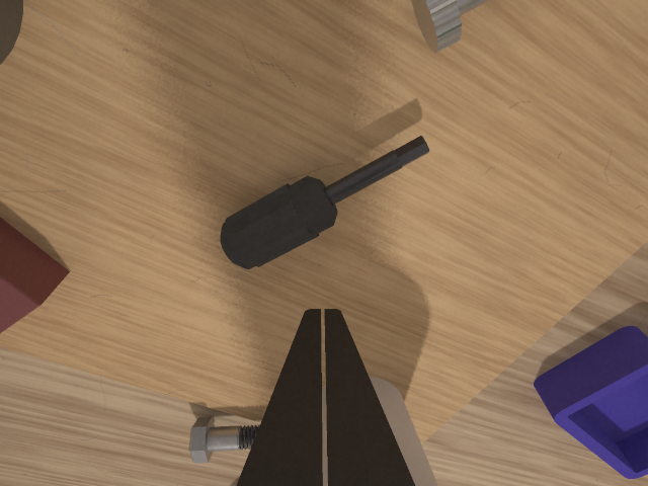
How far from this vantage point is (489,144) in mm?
141

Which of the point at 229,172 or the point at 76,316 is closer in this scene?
the point at 229,172

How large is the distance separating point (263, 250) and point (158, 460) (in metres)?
0.18

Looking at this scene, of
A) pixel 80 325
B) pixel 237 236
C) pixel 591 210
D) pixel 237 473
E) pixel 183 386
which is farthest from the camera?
pixel 237 473

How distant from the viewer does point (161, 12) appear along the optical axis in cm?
11.6

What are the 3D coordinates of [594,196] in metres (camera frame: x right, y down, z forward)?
(0.104, -0.018, 0.153)

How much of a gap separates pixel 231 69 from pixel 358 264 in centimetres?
8.7

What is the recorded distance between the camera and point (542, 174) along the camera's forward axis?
5.81 inches

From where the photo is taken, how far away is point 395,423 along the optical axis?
0.18 metres

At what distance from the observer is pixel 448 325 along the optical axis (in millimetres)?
186

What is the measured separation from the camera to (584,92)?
0.435ft

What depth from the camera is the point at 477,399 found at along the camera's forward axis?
0.22 metres

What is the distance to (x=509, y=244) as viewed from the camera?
163 millimetres

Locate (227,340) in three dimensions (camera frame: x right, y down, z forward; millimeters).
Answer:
(-45, 46, 185)

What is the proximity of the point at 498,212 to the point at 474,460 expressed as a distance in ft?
0.59

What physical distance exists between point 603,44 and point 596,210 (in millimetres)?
62

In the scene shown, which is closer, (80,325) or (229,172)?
(229,172)
